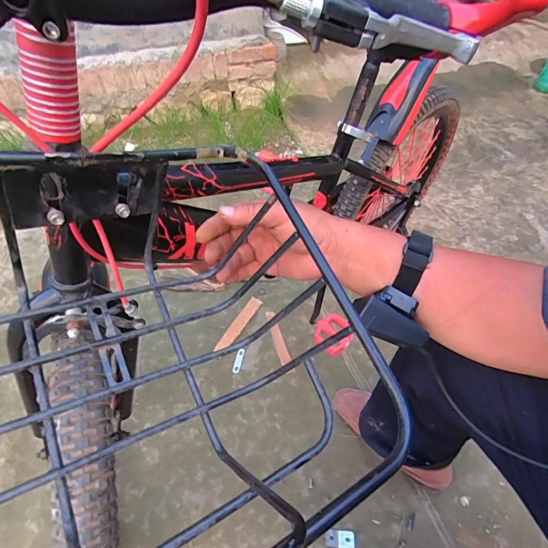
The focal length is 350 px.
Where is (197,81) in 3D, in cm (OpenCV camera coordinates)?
(-37.9, -95.7, 174.6)

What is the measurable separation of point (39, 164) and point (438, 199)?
134.5 cm

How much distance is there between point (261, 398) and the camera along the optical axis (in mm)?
813

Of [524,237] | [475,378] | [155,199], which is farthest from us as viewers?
[524,237]

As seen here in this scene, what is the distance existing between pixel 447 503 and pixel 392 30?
79.6 centimetres

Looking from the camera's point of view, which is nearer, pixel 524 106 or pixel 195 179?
pixel 195 179

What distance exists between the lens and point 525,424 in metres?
0.342

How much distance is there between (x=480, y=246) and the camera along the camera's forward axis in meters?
1.135

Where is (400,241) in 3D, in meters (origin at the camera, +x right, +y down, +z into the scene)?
(0.124, -0.032, 0.343)

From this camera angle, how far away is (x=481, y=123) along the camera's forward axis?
165.7cm

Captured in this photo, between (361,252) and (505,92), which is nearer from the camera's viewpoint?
(361,252)

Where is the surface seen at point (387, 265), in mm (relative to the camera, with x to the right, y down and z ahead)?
(109, -8, 337)

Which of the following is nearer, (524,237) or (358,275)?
(358,275)

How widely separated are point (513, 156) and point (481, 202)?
0.369 meters

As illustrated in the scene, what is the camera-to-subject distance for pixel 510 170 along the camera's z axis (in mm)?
1387

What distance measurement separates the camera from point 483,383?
357mm

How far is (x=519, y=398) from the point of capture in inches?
13.53

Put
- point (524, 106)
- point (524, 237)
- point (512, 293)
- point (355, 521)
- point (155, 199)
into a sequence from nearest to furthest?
1. point (155, 199)
2. point (512, 293)
3. point (355, 521)
4. point (524, 237)
5. point (524, 106)

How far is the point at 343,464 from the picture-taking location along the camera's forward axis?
0.720 metres

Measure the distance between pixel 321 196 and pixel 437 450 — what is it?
46.4 cm

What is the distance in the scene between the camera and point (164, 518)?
66.2 centimetres

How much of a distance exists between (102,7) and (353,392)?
79.0cm

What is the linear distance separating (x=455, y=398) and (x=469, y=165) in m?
1.340
